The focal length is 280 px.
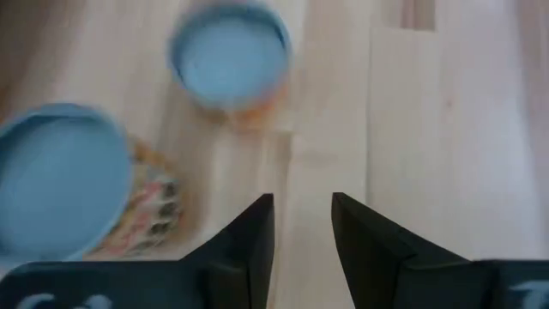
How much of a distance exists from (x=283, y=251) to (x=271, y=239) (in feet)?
0.203

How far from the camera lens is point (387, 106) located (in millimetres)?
165

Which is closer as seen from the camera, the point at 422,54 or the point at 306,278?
the point at 306,278

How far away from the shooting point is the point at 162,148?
0.163 metres

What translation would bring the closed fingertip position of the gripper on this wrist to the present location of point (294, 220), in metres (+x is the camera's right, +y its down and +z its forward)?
(-0.001, 0.015, 0.040)

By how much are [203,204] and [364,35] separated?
14.5 centimetres

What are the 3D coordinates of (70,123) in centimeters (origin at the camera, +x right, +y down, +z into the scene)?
(-8.4, -1.4, 11.2)

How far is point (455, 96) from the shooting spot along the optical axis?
0.166 metres

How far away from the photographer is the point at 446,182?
15.2cm

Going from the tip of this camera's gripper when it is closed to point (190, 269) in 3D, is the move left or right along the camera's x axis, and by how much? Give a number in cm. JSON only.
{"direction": "left", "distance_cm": 2.1}

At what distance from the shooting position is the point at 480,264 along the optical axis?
0.125ft

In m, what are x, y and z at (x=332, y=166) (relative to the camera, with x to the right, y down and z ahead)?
(0.031, 0.005, 0.157)

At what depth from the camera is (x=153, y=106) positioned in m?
0.170

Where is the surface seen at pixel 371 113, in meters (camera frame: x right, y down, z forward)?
(0.056, -0.026, 0.164)

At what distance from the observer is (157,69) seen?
17.7 cm

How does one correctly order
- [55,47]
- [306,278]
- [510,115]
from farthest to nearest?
1. [55,47]
2. [510,115]
3. [306,278]

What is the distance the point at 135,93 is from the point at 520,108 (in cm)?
23.3

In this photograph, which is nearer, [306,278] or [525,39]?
[306,278]

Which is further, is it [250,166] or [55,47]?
[55,47]

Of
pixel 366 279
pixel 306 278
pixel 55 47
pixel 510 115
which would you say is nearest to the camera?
pixel 366 279

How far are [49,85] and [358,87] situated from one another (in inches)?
7.72

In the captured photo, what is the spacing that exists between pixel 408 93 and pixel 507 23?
0.282 feet

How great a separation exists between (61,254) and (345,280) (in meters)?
0.123

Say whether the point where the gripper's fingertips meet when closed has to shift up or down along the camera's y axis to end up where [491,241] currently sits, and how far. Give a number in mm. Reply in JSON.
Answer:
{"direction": "down", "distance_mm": 25}

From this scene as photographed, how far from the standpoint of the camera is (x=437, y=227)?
14.6cm

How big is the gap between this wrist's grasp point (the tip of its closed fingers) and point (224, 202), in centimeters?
5.9

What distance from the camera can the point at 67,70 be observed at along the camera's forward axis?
7.02 inches
